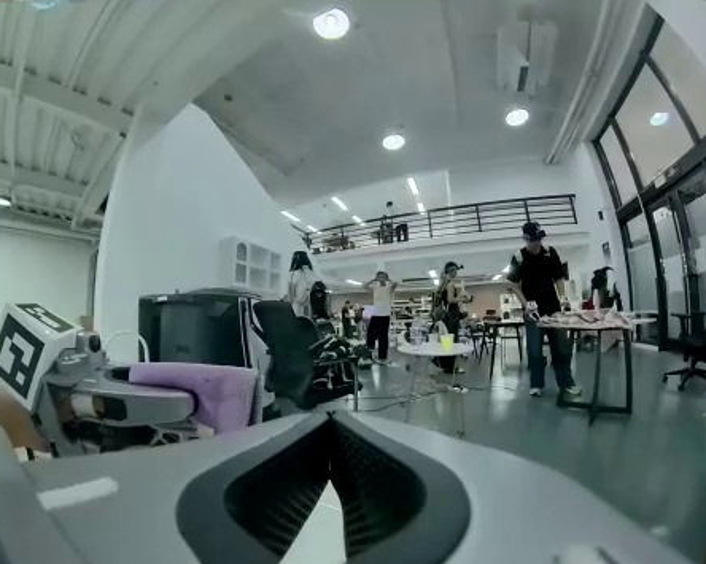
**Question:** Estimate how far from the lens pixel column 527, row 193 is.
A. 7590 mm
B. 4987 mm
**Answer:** B

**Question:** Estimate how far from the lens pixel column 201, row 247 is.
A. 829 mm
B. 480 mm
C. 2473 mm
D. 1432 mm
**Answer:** C

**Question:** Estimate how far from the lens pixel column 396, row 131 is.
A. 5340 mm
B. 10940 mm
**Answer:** A

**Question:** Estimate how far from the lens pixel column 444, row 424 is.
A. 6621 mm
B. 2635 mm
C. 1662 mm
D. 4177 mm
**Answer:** C

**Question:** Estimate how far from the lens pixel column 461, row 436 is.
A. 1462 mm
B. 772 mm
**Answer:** A

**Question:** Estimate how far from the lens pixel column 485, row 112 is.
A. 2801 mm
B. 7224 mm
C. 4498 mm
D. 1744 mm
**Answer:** C

